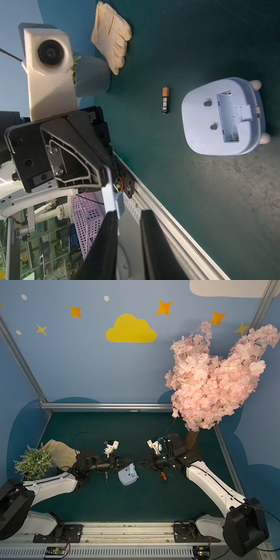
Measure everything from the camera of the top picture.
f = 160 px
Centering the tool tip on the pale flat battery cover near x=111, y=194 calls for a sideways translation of 0.015 m to the left.
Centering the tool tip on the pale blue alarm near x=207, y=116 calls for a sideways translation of 0.103 m to the right.
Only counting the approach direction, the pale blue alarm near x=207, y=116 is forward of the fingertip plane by 0.132 m.
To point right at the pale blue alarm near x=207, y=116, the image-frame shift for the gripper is up.
